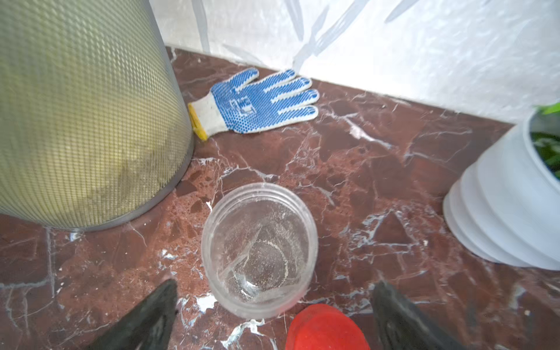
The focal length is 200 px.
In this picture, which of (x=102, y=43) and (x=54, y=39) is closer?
(x=54, y=39)

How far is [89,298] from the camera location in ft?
0.649

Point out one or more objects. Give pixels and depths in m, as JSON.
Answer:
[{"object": "blue glove", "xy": [257, 103], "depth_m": 0.332}, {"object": "white flower pot", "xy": [499, 212], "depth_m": 0.174}]

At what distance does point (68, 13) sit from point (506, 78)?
1.739 ft

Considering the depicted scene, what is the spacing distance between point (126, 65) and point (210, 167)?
0.143 metres

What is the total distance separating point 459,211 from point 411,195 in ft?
0.166

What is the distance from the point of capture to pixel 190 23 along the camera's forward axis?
40.0 cm

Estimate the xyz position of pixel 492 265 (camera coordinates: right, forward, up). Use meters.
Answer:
(0.248, 0.221, -0.094)

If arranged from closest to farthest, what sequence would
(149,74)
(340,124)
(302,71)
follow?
1. (149,74)
2. (340,124)
3. (302,71)

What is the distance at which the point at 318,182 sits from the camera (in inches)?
10.52

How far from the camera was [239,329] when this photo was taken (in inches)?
7.42

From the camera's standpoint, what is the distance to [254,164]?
27.8cm

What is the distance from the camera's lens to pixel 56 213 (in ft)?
0.601

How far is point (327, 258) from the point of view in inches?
8.71

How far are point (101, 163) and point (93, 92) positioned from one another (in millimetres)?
58

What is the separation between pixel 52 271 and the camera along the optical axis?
209 millimetres

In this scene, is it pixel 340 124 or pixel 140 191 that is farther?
pixel 340 124

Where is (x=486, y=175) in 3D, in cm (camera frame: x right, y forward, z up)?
(20.2, 18.6, 0.0)
